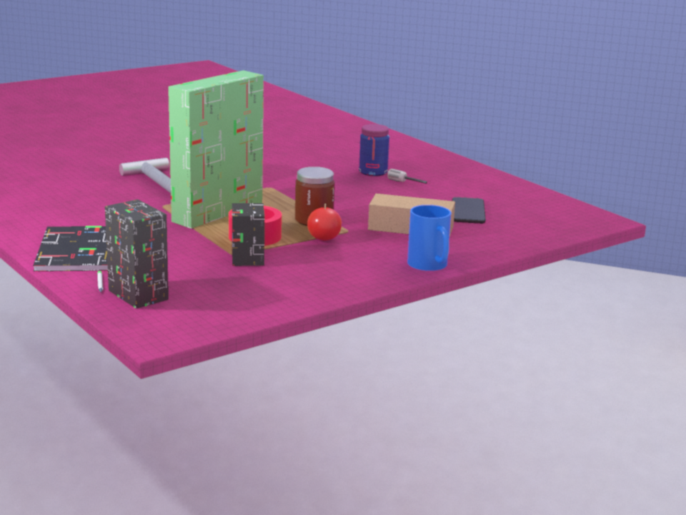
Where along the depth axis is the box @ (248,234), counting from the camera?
208 cm
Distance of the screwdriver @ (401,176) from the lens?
259 cm
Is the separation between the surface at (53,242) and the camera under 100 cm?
No
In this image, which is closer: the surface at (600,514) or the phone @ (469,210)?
The phone @ (469,210)
